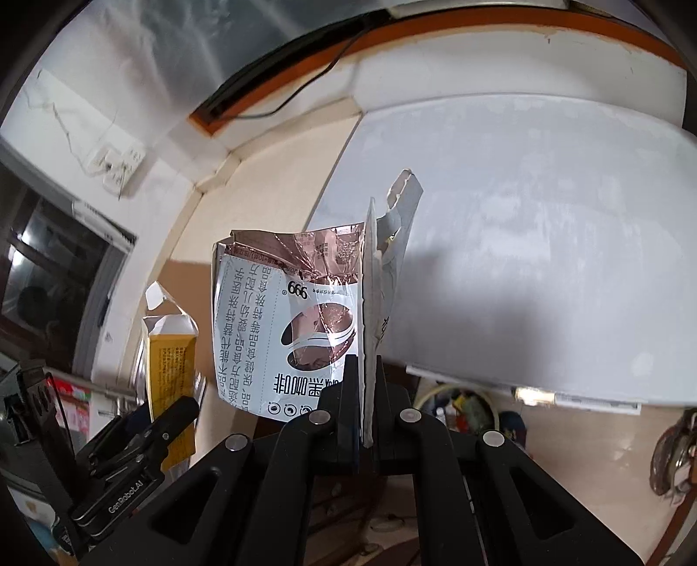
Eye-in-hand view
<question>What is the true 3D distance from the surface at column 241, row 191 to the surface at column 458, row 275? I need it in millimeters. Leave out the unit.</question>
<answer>458</answer>
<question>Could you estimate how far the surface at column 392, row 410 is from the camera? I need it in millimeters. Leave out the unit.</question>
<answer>79</answer>
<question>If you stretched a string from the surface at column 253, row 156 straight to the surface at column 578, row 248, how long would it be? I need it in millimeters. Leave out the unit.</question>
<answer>633</answer>
